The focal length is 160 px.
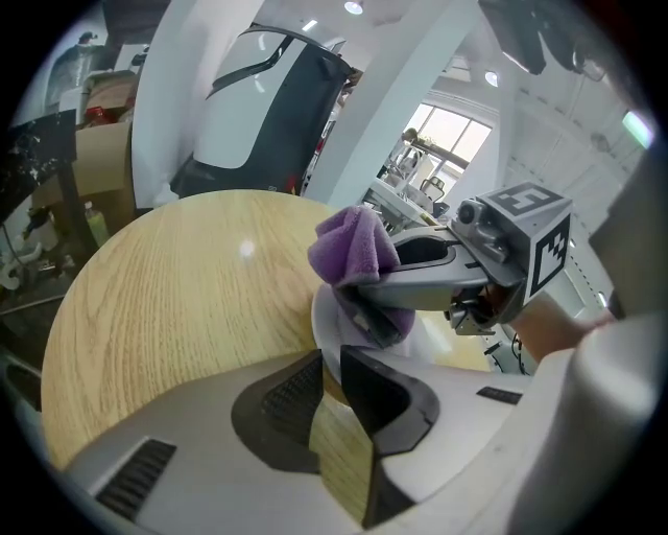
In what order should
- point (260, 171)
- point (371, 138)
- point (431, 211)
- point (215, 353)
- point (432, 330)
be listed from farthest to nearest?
point (431, 211)
point (260, 171)
point (371, 138)
point (432, 330)
point (215, 353)

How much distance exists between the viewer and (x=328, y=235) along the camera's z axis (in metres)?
0.114

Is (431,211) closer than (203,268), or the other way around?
(203,268)

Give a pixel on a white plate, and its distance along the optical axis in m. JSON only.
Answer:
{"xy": [324, 320], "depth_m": 0.137}

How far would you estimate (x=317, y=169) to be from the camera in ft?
2.389

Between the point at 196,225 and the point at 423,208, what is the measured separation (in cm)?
257.1

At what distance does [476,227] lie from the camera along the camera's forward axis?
0.110 meters

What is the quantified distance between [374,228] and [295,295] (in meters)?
0.093

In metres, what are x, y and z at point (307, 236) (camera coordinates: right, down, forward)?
(-0.038, -0.051, 0.224)

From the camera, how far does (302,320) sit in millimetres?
133

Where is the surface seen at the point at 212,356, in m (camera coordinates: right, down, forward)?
(-0.079, 0.056, 0.081)

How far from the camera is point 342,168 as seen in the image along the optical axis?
60.8cm

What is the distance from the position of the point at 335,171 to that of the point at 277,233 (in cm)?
60.5

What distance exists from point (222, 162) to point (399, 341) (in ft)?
2.910

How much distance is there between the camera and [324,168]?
0.694 meters

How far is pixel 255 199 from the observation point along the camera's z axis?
8.92 inches

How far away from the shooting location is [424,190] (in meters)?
2.533

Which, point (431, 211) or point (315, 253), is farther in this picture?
point (431, 211)
